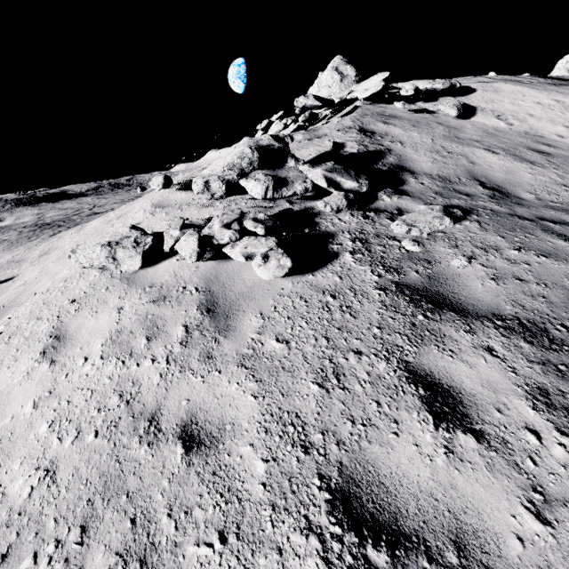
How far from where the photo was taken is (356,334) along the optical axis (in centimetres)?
288

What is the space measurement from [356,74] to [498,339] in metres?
18.1

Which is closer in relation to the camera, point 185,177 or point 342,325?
point 342,325

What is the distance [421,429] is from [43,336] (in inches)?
169

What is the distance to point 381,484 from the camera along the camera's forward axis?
1910mm

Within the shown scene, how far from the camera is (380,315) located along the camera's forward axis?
3049 millimetres

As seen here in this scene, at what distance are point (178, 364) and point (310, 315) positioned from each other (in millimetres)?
1462

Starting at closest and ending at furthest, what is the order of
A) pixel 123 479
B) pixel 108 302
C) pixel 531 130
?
pixel 123 479 < pixel 108 302 < pixel 531 130

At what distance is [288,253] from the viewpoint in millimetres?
4086

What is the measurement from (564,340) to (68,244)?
9053 millimetres

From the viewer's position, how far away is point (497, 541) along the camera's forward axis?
165 cm

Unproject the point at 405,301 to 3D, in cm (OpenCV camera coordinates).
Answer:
(135, 19, 317)

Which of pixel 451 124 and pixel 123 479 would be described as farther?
pixel 451 124

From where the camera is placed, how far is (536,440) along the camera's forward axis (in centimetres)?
203

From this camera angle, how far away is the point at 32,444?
8.18 ft

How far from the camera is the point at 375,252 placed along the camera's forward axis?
3930 millimetres

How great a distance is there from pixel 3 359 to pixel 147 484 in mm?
2685

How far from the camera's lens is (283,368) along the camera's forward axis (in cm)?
266

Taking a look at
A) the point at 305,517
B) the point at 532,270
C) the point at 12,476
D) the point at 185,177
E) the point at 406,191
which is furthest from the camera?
the point at 185,177

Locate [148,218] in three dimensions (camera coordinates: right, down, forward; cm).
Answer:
(-265, -129, 556)

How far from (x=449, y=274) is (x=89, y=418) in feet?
13.4

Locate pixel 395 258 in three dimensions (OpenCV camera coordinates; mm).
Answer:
(1472, -349, 3783)
